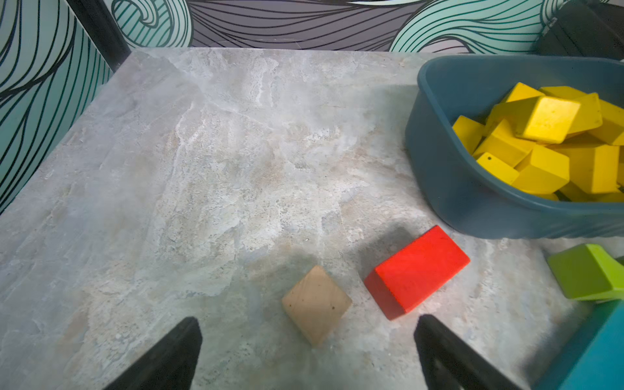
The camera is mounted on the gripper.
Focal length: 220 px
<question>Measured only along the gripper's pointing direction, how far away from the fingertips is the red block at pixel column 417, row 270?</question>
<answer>1.4 inches more.</answer>
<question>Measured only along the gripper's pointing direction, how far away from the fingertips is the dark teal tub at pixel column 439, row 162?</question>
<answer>3.6 inches more.</answer>
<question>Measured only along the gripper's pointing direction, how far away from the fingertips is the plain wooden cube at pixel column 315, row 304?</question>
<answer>0.8 inches more.</answer>
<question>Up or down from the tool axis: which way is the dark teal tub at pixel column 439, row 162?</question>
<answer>Shift up.</answer>
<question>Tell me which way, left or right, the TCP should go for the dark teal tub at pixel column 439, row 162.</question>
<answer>Easy: right.</answer>
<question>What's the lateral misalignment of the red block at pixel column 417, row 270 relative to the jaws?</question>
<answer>It comes to 2.5 inches to the right.</answer>
